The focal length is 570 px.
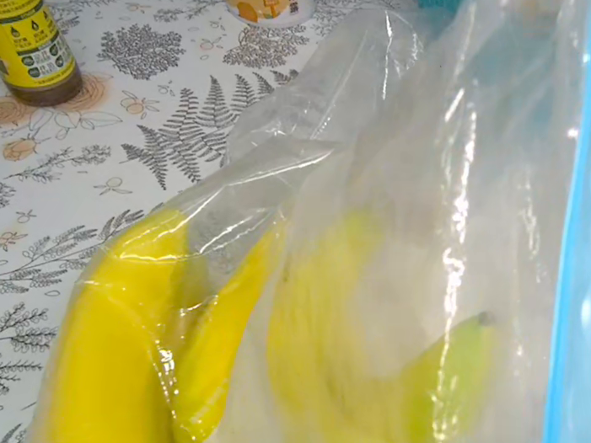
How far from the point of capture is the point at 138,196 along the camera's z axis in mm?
414

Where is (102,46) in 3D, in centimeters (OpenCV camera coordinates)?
(-13.1, -11.8, 51.0)

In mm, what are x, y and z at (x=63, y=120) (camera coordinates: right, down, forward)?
(-144, -60, 462)

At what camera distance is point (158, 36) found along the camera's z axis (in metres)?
0.517

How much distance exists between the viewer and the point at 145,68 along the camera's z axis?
49.4 centimetres

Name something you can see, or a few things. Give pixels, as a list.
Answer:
- zip-top bag (403, 148)

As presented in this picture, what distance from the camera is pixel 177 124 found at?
17.88 inches

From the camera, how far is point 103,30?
52.2 centimetres

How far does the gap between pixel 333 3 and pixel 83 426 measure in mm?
419

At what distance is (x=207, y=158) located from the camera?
1.414 feet

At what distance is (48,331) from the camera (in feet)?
1.169

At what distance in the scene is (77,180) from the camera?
0.425 metres
